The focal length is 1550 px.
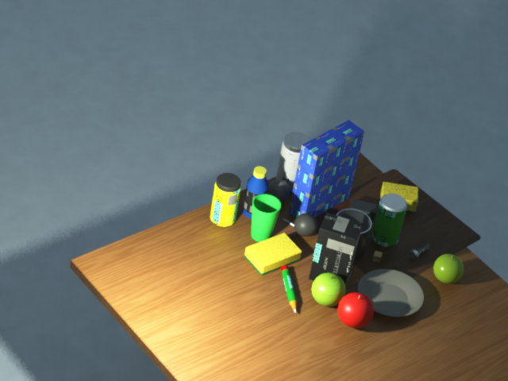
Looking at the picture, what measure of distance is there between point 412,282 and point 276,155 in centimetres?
149.3

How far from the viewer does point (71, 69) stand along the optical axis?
17.337ft

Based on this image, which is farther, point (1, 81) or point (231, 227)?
point (1, 81)

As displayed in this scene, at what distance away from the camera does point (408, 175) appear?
509.2 cm

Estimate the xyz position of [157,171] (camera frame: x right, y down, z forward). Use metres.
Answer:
(-0.307, -0.059, 4.943)

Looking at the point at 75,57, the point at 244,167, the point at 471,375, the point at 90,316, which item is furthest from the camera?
the point at 75,57

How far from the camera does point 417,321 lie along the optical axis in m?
3.59

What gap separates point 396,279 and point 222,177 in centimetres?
47.8

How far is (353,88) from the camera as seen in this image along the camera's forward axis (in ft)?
17.76

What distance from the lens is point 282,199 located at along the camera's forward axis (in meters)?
3.81

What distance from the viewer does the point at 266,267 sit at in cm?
362.2

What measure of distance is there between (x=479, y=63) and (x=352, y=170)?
194.9 cm

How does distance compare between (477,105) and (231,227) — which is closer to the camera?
(231,227)

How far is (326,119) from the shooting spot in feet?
17.26

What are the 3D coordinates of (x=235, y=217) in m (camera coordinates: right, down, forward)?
(-0.045, 0.064, 3.742)

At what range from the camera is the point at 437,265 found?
3670mm

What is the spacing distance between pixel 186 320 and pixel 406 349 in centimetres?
50.1
